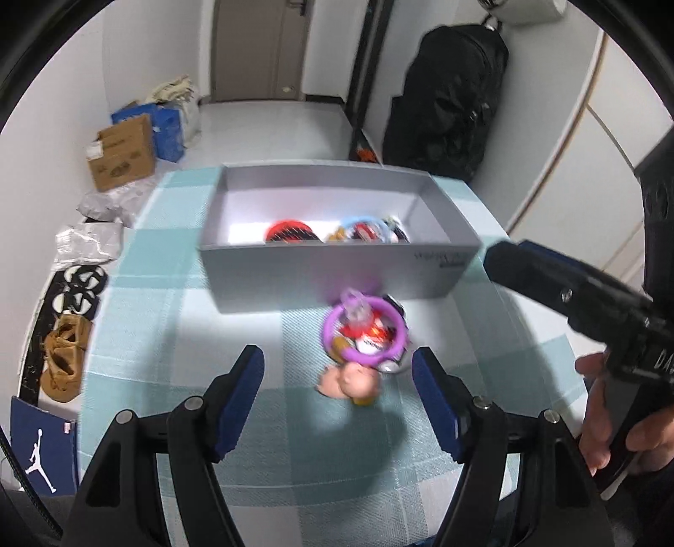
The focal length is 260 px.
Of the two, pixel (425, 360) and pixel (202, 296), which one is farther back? Pixel (202, 296)
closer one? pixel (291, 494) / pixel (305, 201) Pixel (291, 494)
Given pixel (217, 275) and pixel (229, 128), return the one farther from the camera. Pixel (229, 128)
